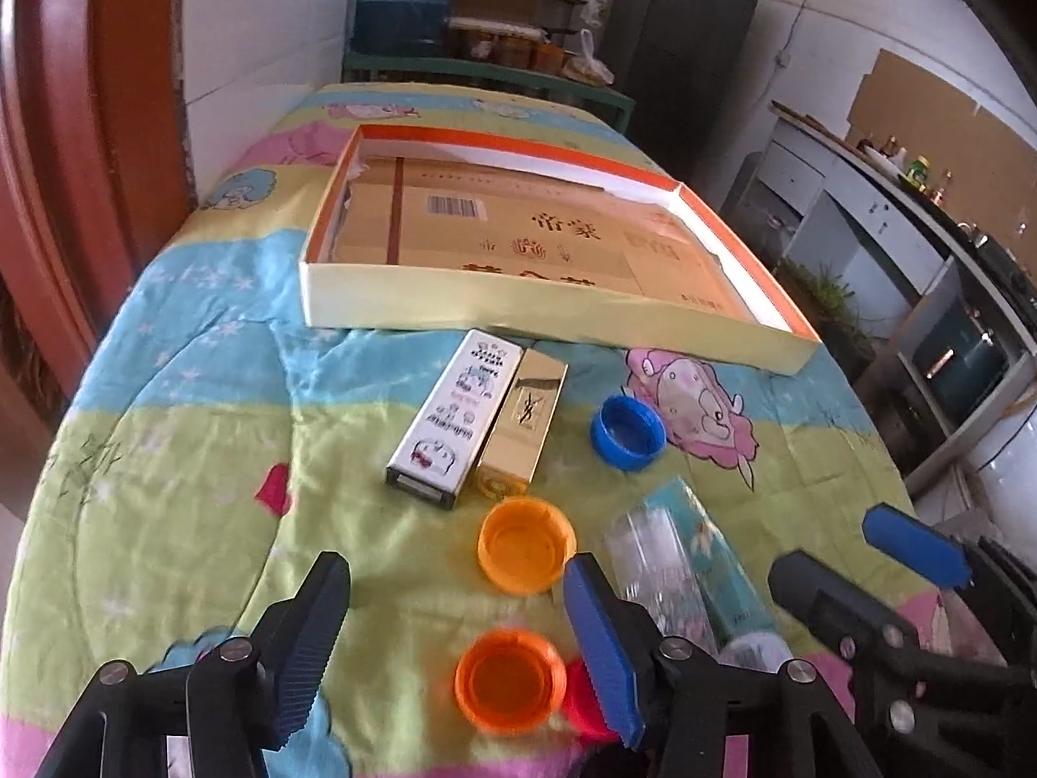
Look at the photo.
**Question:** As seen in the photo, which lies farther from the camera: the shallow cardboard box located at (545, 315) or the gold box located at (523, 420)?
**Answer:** The farther one is the shallow cardboard box.

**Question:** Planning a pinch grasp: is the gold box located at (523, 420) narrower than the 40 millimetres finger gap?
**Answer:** Yes

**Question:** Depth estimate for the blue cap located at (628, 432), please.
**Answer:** 175 millimetres.

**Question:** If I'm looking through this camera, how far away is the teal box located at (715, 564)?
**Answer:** It's about 137 millimetres away.

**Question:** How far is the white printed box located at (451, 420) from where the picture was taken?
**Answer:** That's 156 millimetres.

